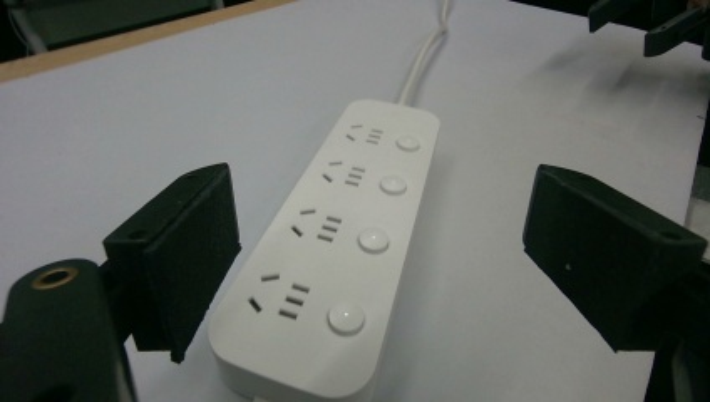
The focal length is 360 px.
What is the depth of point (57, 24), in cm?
117.5
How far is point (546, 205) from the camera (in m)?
0.09
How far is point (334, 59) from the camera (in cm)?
39.8
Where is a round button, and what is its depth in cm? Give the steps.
Location: (345, 314)
Endpoints: (329, 319), (364, 319)
Size in the image = 364 - 329 = 35 px
Actual size: about 1.4 cm
Depth = focal length * actual size / size in the image = 360 * 1.4 / 35 = 14.4 cm
